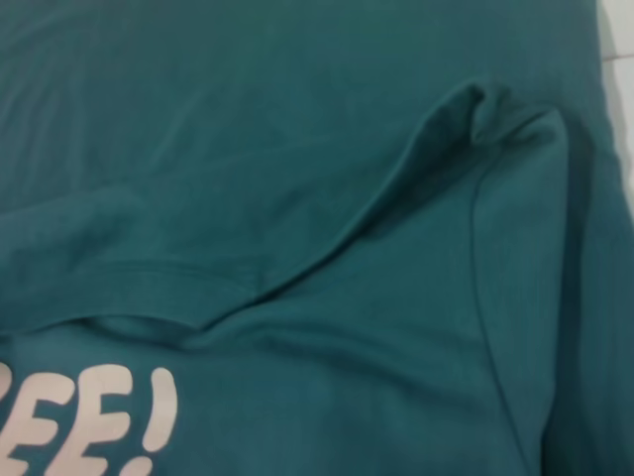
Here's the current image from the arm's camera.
Find which of the spot at x=591, y=279 and the lettering at x=90, y=417 lies farther from the camera.
The lettering at x=90, y=417.

Let me know the depth of the spot at x=78, y=458.
~26.2cm.

From the shirt at x=298, y=149, how far is the spot at x=78, y=458?
~17.6cm.

How far away does the shirt at x=298, y=149 sit from the point where this was shot?
~31.0cm.

At what distance from the camera does the spot at x=503, y=46 appear?
~29.6cm.

How far off is the lettering at x=90, y=417 from the spot at x=591, y=279?
~21.8cm.

Checking: how far is the spot at x=17, y=226 from my camera right now?
~35.8cm.

depth of the spot at x=184, y=450
~24.8cm.

